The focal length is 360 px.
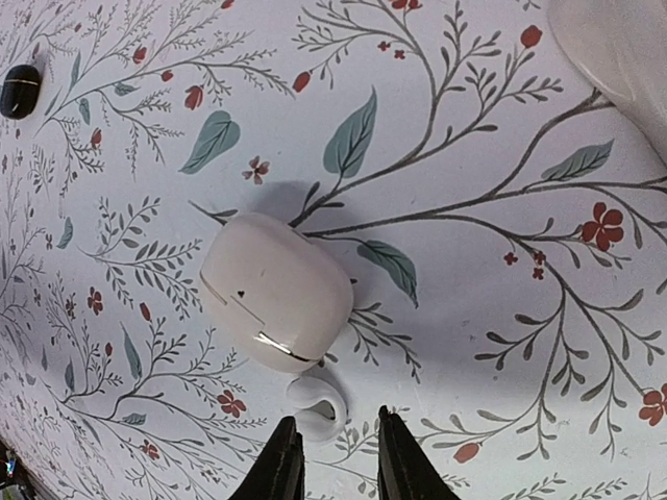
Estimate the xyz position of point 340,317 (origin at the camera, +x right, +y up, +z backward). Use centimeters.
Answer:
(0.2, -2.1, -10.7)

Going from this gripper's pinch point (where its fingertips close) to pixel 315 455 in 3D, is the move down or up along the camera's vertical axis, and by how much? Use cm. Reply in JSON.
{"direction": "down", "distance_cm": 3.6}

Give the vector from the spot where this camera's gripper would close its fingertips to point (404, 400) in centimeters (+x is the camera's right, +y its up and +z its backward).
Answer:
(2.4, -0.3, -2.6)

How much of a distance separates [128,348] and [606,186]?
0.226 meters

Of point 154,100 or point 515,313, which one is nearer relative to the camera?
point 515,313

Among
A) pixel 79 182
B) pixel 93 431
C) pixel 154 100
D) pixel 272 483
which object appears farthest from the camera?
pixel 93 431

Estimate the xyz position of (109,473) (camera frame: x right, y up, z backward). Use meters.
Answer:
(-0.173, -0.174, -0.197)

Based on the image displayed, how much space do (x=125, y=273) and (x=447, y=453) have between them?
0.170m

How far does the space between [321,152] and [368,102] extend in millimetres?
24

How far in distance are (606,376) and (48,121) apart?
341mm

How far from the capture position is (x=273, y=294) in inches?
4.16

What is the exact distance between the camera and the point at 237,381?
142 millimetres

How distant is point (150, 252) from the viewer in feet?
0.502

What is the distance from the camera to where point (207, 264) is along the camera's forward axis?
11.6 centimetres

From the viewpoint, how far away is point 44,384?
0.218m

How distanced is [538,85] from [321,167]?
80 mm

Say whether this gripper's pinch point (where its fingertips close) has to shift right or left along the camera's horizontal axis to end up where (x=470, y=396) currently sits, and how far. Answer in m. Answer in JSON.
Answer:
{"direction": "right", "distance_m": 0.046}

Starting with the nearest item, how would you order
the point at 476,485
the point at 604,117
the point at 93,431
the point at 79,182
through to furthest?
the point at 604,117 < the point at 476,485 < the point at 79,182 < the point at 93,431

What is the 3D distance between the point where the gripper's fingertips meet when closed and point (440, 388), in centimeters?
4.2

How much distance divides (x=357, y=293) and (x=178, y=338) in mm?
90

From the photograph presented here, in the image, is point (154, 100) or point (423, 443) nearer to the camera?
point (423, 443)

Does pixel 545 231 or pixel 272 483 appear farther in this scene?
pixel 545 231

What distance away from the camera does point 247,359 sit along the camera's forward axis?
13.9 centimetres

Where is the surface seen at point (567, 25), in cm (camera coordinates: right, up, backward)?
(8.0, 7.6, -8.7)

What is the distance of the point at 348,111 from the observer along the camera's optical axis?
0.117m

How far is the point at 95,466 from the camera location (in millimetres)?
205

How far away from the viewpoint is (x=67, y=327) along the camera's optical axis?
0.622 feet
